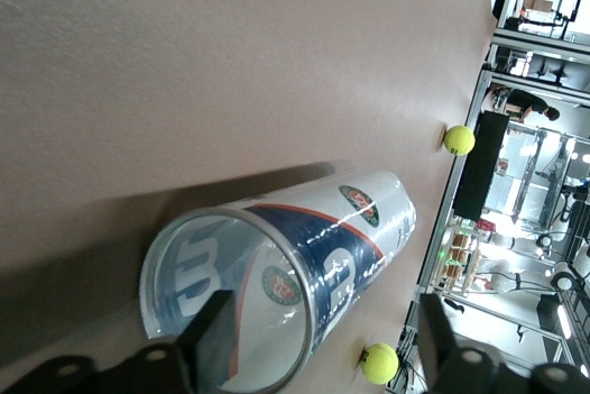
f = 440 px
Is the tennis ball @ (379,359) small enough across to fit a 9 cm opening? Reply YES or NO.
YES

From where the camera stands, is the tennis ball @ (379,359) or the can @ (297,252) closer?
the can

